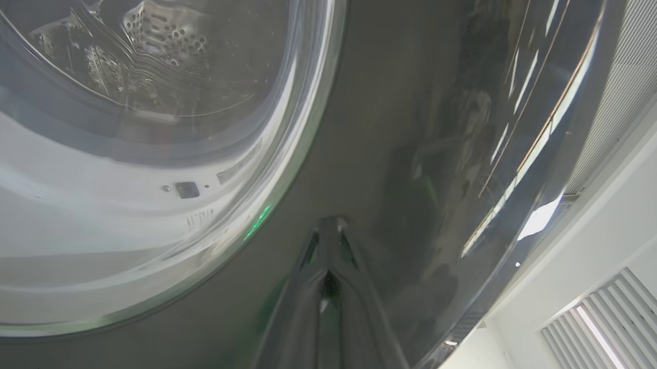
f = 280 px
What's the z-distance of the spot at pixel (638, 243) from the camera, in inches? 54.0 in or so.
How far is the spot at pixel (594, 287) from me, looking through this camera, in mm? 1552 mm or so.
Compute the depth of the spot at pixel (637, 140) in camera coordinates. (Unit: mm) Close to 1323 mm.
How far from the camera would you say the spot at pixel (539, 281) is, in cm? I'd say 188.2 cm.
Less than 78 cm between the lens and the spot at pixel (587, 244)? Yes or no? no
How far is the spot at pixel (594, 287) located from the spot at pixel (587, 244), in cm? About 24.6 cm.
